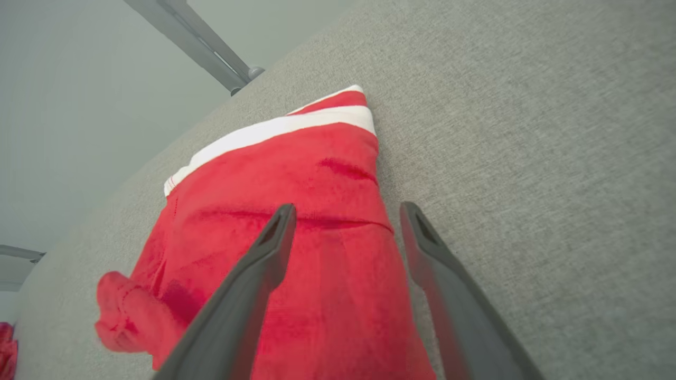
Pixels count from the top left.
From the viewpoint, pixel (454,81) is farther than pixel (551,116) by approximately 3.3 cm.
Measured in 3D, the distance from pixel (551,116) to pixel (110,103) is 71.3 cm.
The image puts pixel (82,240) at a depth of 31.3 cm.
